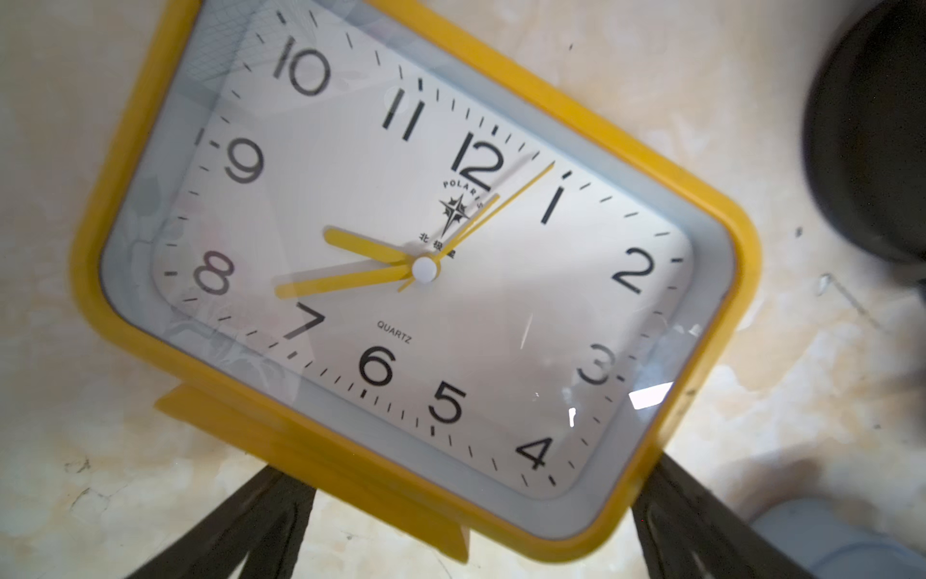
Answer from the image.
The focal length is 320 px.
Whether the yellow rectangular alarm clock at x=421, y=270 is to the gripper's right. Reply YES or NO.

NO

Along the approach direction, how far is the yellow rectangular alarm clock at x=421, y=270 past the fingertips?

The forward offset of the yellow rectangular alarm clock at x=421, y=270 from the gripper's fingertips along the gripper's axis is 0.7 inches.

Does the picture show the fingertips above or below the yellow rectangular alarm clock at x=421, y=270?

The fingertips appear below the yellow rectangular alarm clock at x=421, y=270 in the picture.

